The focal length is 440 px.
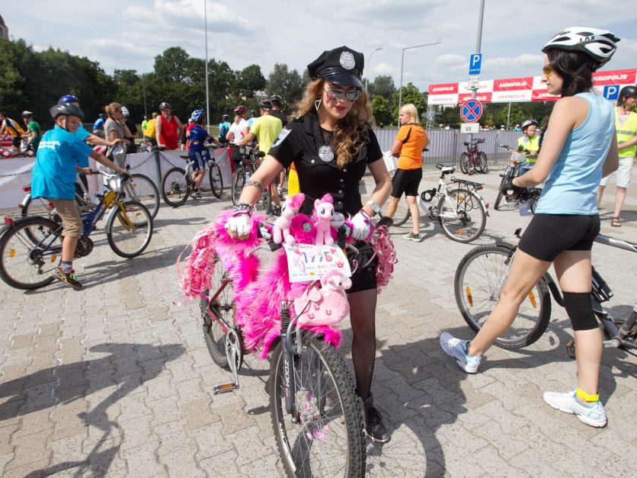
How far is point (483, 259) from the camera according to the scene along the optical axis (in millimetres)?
3671

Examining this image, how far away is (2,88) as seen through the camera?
5386 centimetres

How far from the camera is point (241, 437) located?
2.68 metres

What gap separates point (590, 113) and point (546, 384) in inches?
75.5

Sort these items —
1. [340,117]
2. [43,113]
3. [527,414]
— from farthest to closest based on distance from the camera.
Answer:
[43,113] > [527,414] > [340,117]

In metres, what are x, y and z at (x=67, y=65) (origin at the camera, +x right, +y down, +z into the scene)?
(-37.69, -26.08, 66.01)

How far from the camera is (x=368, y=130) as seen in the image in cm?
254

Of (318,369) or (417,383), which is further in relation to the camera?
(417,383)

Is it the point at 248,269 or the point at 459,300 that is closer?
the point at 248,269

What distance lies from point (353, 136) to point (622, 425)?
2482 millimetres

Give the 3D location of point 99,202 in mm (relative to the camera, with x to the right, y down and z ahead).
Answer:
(-2850, -476, 5718)

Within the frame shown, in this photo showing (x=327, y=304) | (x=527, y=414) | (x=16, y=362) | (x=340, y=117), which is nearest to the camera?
(x=327, y=304)

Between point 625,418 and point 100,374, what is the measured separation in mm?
3698

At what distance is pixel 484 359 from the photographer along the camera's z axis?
3540mm

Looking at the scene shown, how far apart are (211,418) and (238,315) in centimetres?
91

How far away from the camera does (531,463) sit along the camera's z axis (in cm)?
245

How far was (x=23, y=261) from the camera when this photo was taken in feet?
16.6

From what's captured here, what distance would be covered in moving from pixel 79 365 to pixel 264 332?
2111 mm

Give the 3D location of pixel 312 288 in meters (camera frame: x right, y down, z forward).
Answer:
(-0.03, 0.23, 2.01)

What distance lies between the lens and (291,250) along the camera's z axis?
6.60 ft

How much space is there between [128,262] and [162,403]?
350 cm

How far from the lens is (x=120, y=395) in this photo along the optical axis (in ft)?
10.2

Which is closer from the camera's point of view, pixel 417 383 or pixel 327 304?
pixel 327 304
